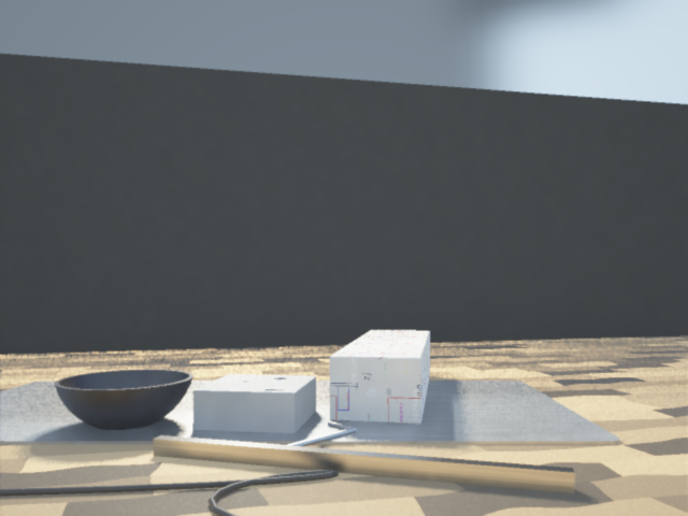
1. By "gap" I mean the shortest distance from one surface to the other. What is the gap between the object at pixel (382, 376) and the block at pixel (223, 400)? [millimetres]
18mm.
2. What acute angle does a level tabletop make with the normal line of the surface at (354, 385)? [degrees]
0°.
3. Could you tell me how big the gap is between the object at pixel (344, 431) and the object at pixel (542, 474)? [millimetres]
7mm.
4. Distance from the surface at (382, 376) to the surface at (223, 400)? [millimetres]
119mm.
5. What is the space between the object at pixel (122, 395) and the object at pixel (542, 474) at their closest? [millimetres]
42mm.
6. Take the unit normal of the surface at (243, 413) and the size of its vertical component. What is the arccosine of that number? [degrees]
90°.
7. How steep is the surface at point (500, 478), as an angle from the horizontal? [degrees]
90°.
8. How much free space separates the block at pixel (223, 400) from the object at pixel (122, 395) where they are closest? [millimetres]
11mm.
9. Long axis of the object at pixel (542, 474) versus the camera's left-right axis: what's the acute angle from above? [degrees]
16°.
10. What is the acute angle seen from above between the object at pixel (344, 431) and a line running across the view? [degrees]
47°.
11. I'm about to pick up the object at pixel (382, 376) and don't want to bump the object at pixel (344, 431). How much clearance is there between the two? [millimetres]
15mm.
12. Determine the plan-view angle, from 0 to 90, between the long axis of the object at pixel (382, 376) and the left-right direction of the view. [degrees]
80°.
